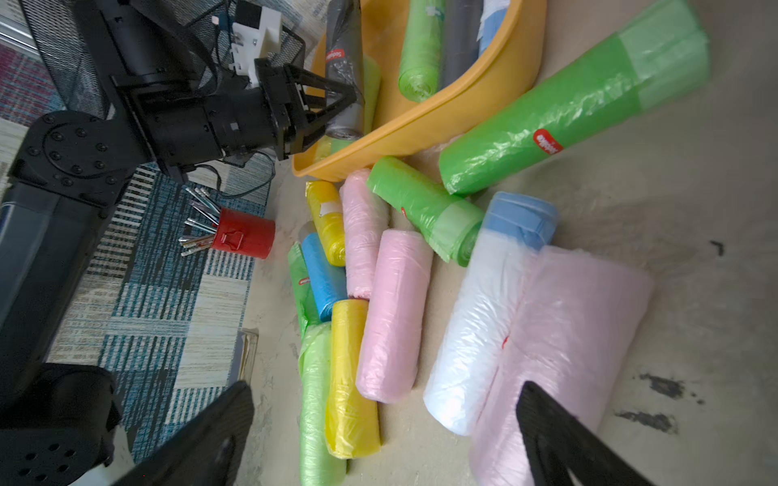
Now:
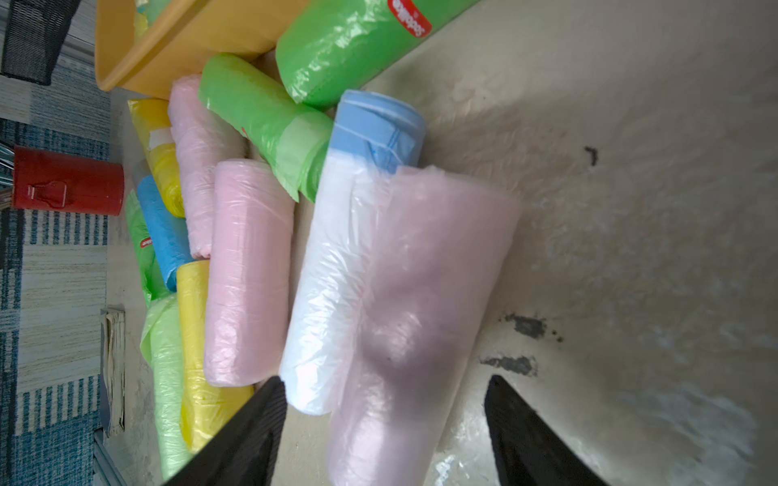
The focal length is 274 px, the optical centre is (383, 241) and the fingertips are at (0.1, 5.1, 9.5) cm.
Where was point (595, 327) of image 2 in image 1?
[738, 394]
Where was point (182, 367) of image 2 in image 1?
[327, 382]
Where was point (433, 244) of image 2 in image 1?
[580, 303]
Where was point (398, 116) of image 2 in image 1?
[543, 211]
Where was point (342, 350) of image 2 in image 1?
[485, 381]
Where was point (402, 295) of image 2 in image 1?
[554, 338]
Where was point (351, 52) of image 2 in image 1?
[499, 164]
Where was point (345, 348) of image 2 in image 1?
[488, 380]
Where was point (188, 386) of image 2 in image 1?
[335, 398]
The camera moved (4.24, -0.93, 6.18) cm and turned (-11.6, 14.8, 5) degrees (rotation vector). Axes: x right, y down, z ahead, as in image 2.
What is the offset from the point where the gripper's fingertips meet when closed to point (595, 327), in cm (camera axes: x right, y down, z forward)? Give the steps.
Match in image 1: (738, 394)
Lens distortion: small, but non-square pixels can throw off triangulation
Depth ~ 10.5 cm
Right of the camera ~ 8.1 cm
Down from the camera ~ 3.1 cm
Offset = (right, down, depth) - fingertips = (8.1, 3.1, 10.5) - (0.1, 5.1, 9.5) = (8.0, -2.0, 1.0) cm
Would closing now pinch that exact spot? no
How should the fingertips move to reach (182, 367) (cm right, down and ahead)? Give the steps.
Match in image 1: (327, 382)
Lens distortion: small
Corrected for the turn = (327, 382) rotated by (11.6, -14.8, -5) degrees = (266, 333)
Shift in x = 266 - 182 = 84 px
Pixels from centre = 266 - 383 = -117 px
Depth = (focal length * move right - pixels from centre * move ahead) / shift = (274 * 4.24 - (-117) * 6.18) / 84 = (1161.76 - (-723.06)) / 84 = 1884.82 / 84 = 22.4 cm
Right of the camera ~ -16.6 cm
Down from the camera ~ 9.7 cm
Offset = (right, down, depth) - fingertips = (-16.6, 9.7, 22.4) - (0.1, 5.1, 9.5) = (-16.7, 4.6, 12.9) cm
Would closing now pinch that exact spot? no
